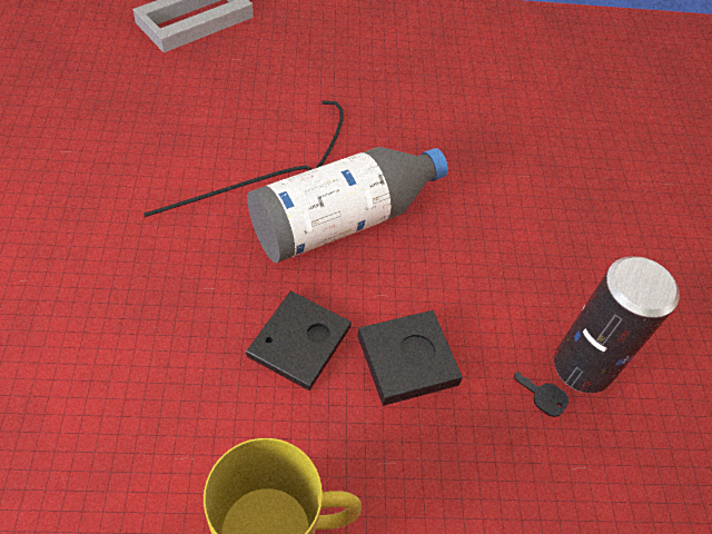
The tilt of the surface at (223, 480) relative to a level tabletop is 88°.
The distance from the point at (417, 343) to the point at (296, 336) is 10.4 cm.
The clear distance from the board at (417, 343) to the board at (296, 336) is 0.9 cm.
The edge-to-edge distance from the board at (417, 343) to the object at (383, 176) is 8.7 cm.
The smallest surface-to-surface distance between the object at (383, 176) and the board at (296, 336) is 2.8 cm.
